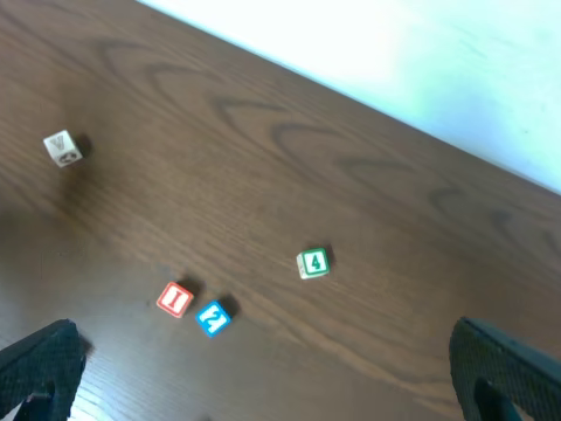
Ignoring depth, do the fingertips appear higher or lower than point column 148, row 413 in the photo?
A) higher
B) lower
A
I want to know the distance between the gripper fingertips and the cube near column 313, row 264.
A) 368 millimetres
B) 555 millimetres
A
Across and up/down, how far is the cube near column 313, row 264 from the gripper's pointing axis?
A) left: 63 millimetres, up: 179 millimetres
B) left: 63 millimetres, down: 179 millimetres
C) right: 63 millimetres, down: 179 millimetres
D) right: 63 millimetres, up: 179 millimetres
C
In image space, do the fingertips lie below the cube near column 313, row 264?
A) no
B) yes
B
